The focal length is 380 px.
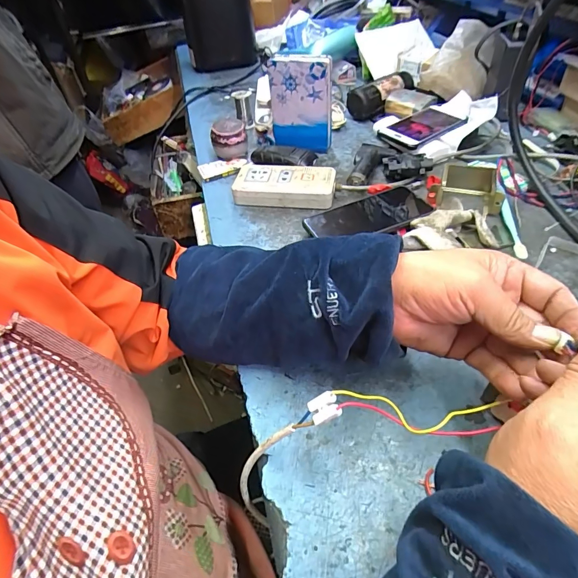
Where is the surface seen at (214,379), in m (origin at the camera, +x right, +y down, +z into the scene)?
(-0.250, 0.303, 1.275)

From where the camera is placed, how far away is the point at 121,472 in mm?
235

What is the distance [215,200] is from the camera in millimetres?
595

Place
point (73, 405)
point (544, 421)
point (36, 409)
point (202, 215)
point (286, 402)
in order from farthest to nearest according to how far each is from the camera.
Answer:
point (202, 215), point (286, 402), point (73, 405), point (36, 409), point (544, 421)

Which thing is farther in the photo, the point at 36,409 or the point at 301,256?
the point at 301,256

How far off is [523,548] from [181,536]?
25.7 cm

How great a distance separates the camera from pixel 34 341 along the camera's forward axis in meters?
0.226

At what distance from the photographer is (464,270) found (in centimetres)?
26.4

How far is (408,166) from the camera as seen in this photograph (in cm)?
56.7

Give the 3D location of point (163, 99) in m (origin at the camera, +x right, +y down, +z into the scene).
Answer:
(-0.434, -0.656, 1.306)

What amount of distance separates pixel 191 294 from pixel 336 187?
0.308 meters

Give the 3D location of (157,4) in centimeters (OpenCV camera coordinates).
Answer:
(-49.0, -106.0, 140.5)

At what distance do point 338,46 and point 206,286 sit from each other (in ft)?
2.479

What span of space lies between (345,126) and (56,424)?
693 mm

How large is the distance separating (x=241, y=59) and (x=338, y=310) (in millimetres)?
957

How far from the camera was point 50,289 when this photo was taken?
0.234 m

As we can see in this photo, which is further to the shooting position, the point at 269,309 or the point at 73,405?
the point at 269,309

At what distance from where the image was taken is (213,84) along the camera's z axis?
954 millimetres

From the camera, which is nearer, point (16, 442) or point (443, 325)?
point (16, 442)

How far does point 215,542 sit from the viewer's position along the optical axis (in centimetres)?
34.2

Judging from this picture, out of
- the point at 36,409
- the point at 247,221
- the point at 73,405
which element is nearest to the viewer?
the point at 36,409

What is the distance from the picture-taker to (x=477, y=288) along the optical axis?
0.833 ft

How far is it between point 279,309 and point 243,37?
3.036 feet
